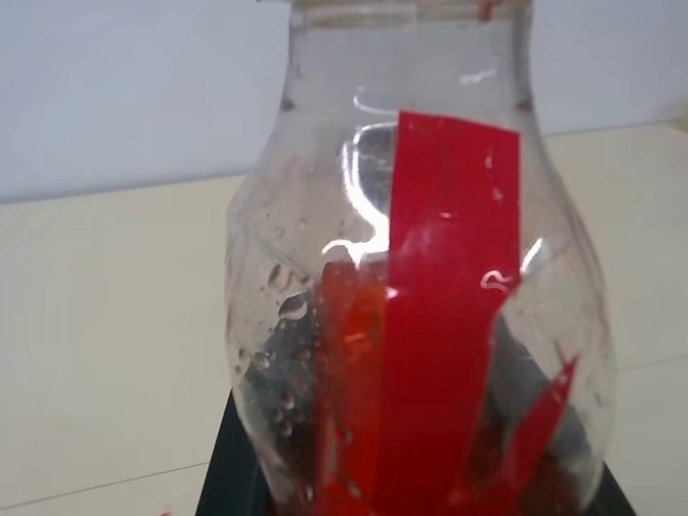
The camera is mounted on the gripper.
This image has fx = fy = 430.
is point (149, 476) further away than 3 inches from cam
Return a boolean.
True
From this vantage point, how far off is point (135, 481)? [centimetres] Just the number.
19.6
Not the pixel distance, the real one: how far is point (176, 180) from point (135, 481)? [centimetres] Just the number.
39.6
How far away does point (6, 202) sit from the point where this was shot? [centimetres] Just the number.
49.8
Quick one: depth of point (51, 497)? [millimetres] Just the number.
193
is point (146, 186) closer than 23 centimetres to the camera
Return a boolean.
False
